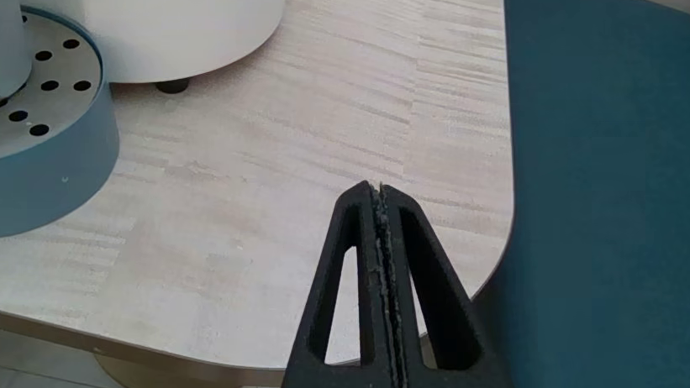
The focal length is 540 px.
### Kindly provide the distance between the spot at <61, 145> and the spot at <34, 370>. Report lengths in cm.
93.7cm.

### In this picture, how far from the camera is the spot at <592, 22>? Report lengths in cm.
117.6cm.

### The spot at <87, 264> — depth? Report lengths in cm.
23.5cm.

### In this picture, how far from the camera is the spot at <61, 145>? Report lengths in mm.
231mm.

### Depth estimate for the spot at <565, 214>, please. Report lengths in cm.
80.9cm.

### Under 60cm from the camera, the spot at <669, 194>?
No.

